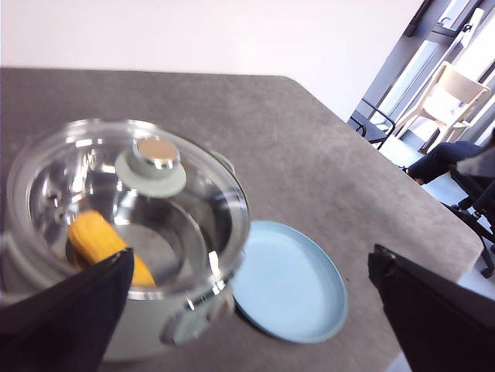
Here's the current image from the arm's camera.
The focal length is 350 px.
(1) To aim at the blue plate at pixel (x=289, y=288), where should the TCP go, across and up or down (centimetres)? Roughly is fine. Answer in a sentence.
Solution: Lining the jaws up with the blue plate at pixel (x=289, y=288) requires a translation of 5 cm right and 26 cm down.
(2) How far would the fingers have to move in a straight line to touch the stubby yellow cob at pixel (x=93, y=238) (centimetres)? Roughly is fine. Answer in a sentence.
Solution: The stubby yellow cob at pixel (x=93, y=238) sits 29 cm from the gripper's fingertips.
(3) The lid at pixel (x=104, y=180) sits on which side of the fingers, left or right? Answer in a sentence.
Solution: Relative to the gripper, the lid at pixel (x=104, y=180) is on the left.
(4) By how much should the gripper move forward to bring its tips level with the lid at pixel (x=104, y=180) (centimetres)? Roughly is fine. Answer in a sentence.
Solution: In the gripper's forward direction, the gap from the tips to the lid at pixel (x=104, y=180) measures 29 cm.
(5) Is the gripper going to be short of the blue plate at pixel (x=289, y=288) even after moving 21 cm in the direction it points? True or false?
Solution: true
